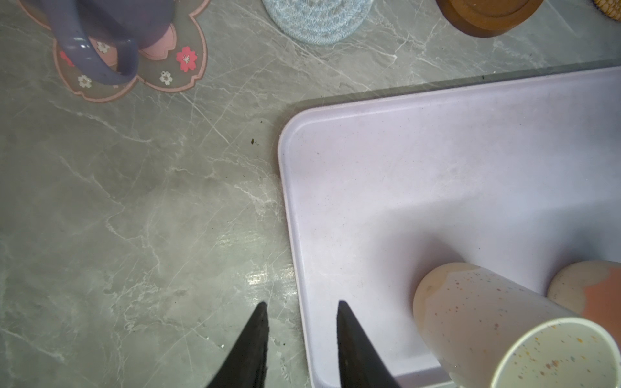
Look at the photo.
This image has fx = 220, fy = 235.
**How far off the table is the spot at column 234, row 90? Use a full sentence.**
The spot at column 234, row 90 is 0.0 cm above the table.

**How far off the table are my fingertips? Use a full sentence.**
To bring its tips level with the table, the hand must descend 11.5 cm.

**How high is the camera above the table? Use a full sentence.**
The lens's height over the table is 20.3 cm.

